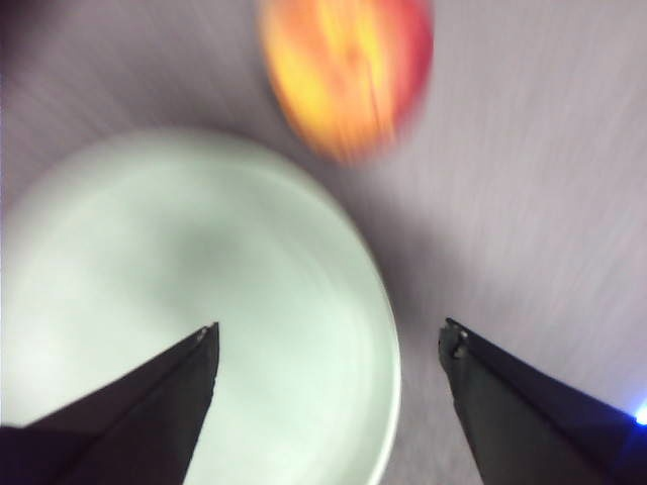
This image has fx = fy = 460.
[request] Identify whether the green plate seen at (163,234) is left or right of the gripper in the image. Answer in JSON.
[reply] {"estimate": "left"}
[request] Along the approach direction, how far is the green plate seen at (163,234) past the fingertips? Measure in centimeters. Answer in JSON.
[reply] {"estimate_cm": 12.1}
